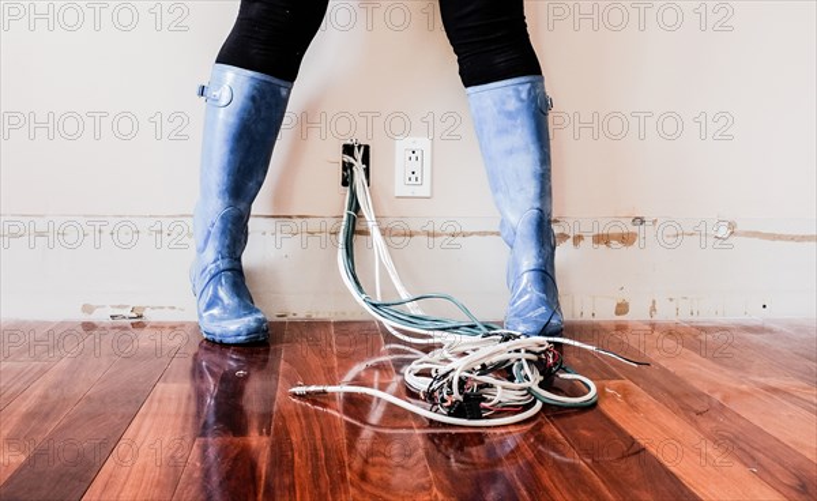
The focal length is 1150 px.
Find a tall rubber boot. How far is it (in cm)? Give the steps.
Pixel: (232, 198)
Edges: (218, 342), (243, 70)
Span in the image = sqrt((243 - 218)^2 + (342 - 70)^2) = 273 px
Real span ≈ 44.3 cm
Depth = focal length * real span / span in the image = 1150 * 44.3 / 273 = 186.6 cm
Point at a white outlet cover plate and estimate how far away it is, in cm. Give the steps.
Pixel: (402, 168)
Edges: (413, 138), (413, 196)
Span in the image = 196 - 138 = 58 px
Real span ≈ 10.7 cm
Depth = focal length * real span / span in the image = 1150 * 10.7 / 58 = 212.2 cm
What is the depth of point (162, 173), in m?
2.069
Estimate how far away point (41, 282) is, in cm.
205.4
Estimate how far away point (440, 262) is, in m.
2.122
